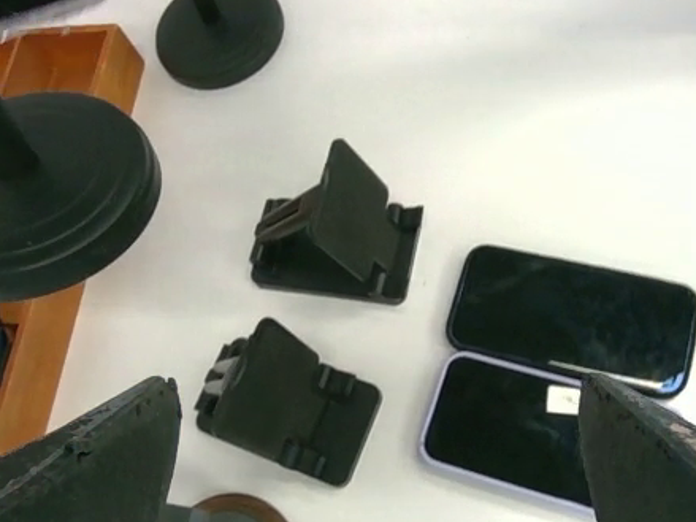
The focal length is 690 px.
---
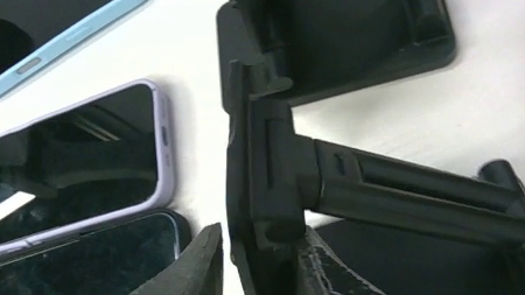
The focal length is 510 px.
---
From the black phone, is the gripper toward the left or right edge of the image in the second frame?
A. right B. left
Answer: A
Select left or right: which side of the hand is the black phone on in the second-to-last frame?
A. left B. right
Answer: B
